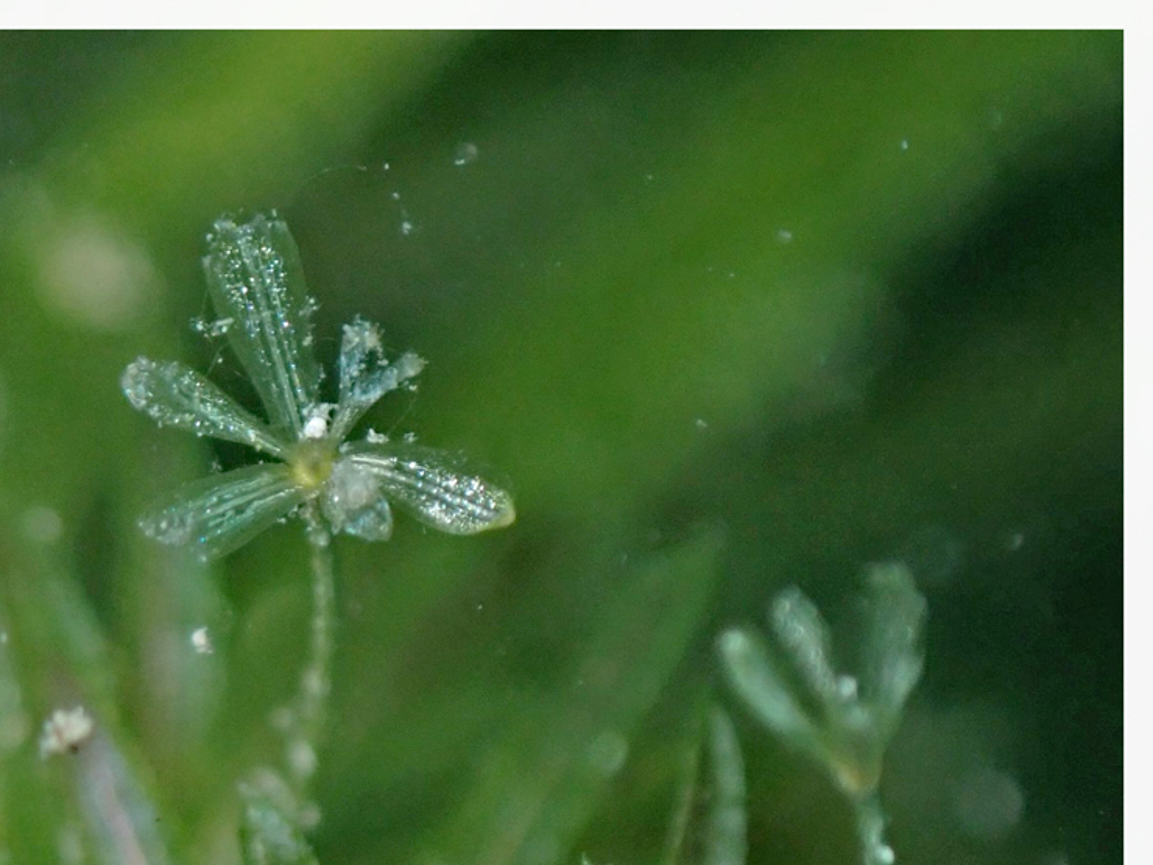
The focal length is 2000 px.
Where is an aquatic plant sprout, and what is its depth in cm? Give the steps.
Position in the image: (298, 449)
Edges: (251, 220), (317, 819)
Size in pixels = sqrt((317 - 251)^2 + (819 - 220)^2) = 603 px
Real size ≈ 1.5 cm
Depth = focal length * real size / size in pixels = 2000 * 1.5 / 603 = 5.0 cm
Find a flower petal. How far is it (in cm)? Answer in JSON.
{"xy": [265, 314], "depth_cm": 5.1}
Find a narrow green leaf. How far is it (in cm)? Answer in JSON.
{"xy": [723, 817], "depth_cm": 5.2}
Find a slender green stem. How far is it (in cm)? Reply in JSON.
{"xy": [315, 666], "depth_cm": 5.3}
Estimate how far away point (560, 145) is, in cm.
5.5
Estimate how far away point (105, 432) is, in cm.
5.3
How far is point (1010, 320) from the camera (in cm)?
5.4
